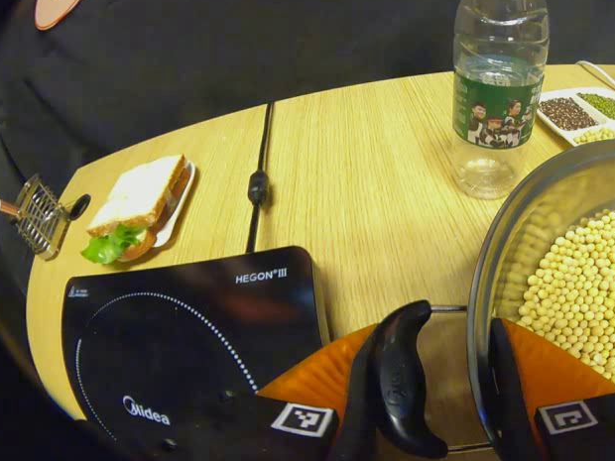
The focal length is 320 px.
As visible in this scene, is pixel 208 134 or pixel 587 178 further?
pixel 208 134

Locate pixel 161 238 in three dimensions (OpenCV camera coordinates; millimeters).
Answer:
(-149, 14, 293)

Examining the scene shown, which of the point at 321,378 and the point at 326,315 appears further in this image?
the point at 326,315

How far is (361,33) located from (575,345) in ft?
1.566

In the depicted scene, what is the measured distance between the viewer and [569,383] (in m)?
0.064

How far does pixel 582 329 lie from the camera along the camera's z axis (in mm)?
123

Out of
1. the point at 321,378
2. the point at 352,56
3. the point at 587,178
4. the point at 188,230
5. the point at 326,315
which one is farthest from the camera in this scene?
the point at 352,56

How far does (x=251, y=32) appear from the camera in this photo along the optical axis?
37.1cm

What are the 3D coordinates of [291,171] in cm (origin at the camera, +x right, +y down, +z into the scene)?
(-1.8, -6.6, 31.8)

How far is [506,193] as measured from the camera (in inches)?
8.52

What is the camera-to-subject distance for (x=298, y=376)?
0.106 m

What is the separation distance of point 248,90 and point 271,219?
298mm

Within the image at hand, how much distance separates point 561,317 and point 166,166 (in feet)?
1.284

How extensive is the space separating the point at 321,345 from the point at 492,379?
8.2cm

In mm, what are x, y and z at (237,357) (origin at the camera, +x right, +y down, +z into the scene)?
(-44, 76, 158)

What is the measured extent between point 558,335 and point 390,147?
0.247 m

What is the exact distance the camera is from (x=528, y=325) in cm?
14.3

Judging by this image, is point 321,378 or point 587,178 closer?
point 321,378

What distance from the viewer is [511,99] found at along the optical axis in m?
0.144

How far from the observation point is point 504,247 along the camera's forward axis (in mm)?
121

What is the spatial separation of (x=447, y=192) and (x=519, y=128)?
94 mm

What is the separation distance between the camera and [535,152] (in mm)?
232

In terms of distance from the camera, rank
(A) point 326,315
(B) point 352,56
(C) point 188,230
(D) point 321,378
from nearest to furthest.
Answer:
(D) point 321,378
(A) point 326,315
(C) point 188,230
(B) point 352,56
